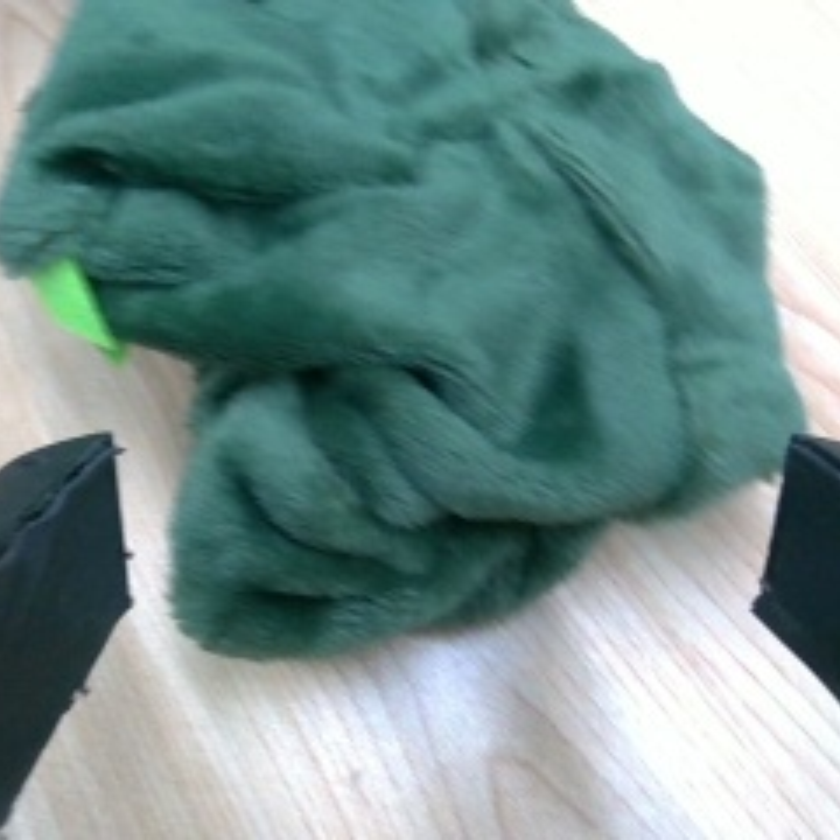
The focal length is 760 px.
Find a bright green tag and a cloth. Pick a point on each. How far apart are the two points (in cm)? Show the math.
Bright green tag: at (64, 288), depth ~ 12.5 cm
Cloth: at (400, 204), depth ~ 12.3 cm
Difference in the image plane ~ 5.7 cm
Depth difference = 12.5 - 12.3 = 0.2 cm
Straight-line distance = sqrt(difference in the image plane**2 + depth difference**2) = sqrt(5.7**2 + 0.2**2) = 5.7 cm
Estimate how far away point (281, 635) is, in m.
0.122
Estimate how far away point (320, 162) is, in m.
0.125
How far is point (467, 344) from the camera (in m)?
0.115
